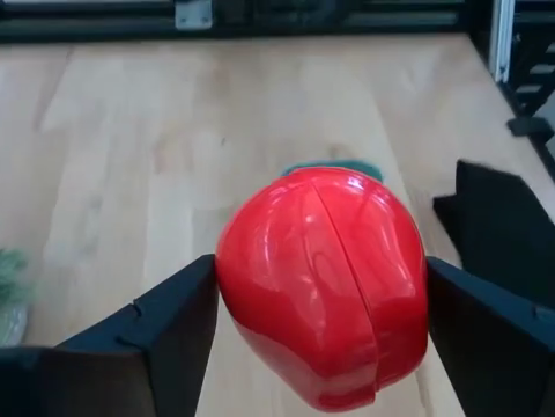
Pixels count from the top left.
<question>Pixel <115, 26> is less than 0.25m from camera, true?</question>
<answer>no</answer>
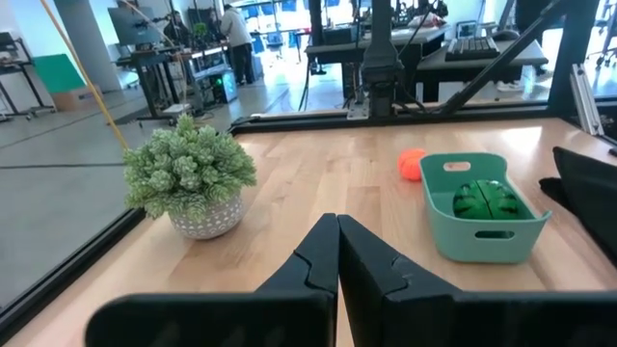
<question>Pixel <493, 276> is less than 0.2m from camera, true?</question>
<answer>no</answer>
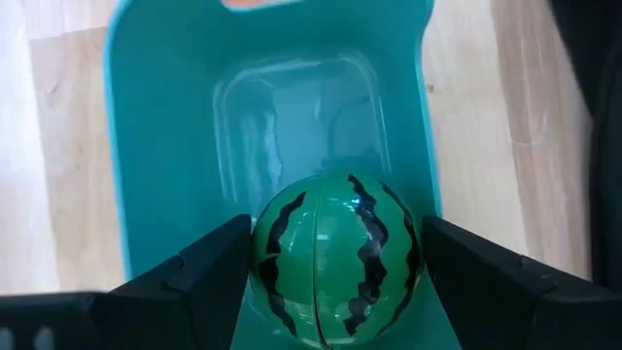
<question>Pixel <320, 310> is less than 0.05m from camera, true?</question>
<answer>no</answer>
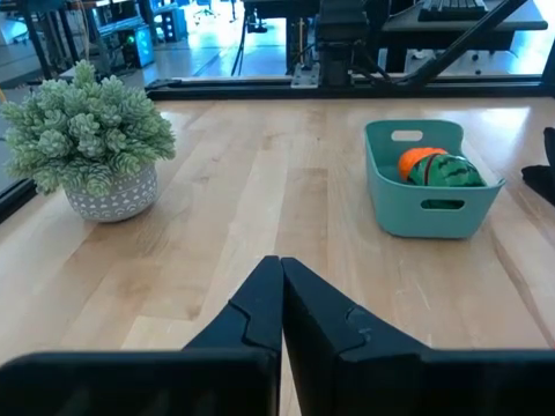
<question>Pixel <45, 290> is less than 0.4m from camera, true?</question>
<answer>yes</answer>
